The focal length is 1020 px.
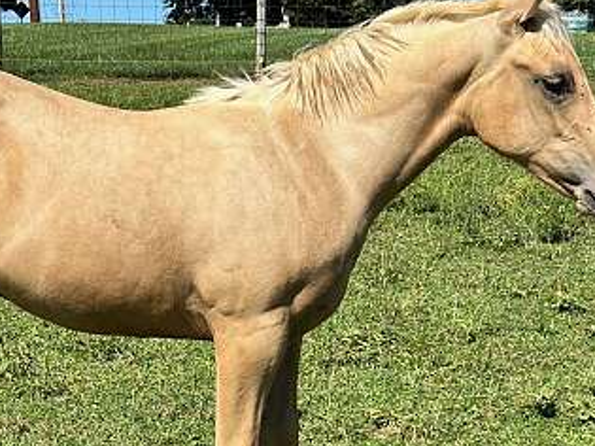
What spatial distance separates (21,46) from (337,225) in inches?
650

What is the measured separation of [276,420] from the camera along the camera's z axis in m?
3.56

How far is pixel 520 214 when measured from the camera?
952 centimetres

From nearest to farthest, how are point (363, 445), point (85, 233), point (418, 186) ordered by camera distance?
1. point (85, 233)
2. point (363, 445)
3. point (418, 186)

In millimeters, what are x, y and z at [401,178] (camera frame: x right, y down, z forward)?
(344, -146, 3435)

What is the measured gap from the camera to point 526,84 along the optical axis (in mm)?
3319

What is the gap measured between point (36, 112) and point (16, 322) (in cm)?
370

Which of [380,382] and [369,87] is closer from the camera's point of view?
[369,87]

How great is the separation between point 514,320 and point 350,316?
1122 mm

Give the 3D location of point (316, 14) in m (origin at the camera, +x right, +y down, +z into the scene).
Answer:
(0.67, -7.62, 38.13)

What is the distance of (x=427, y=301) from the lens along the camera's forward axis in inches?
288

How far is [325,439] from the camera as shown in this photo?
16.8ft

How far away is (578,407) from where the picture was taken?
5.63 m

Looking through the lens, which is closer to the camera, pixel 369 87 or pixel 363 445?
pixel 369 87

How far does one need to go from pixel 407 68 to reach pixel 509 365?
129 inches

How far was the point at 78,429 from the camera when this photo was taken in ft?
16.7

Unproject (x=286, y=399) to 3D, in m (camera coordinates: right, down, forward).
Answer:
(-0.04, 0.63, 3.59)

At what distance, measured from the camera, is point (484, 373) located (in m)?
6.07

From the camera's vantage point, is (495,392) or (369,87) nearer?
(369,87)

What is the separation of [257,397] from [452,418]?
2467 millimetres

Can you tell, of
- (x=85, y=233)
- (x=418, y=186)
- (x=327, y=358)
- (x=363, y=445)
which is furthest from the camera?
(x=418, y=186)

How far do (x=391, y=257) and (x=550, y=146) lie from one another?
16.4 ft

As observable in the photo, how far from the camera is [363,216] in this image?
3367 mm
